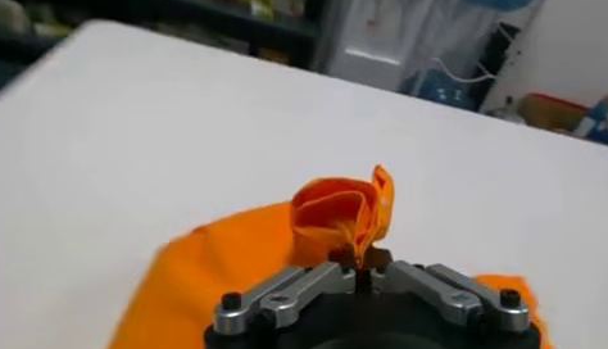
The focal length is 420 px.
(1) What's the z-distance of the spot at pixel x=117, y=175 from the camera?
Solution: approx. 39.9 centimeters
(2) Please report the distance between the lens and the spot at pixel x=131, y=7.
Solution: approx. 177.0 centimeters
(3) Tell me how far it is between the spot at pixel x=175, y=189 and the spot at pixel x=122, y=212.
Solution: approx. 5.1 centimeters
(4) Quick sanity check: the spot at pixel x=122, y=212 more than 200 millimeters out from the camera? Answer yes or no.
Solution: yes
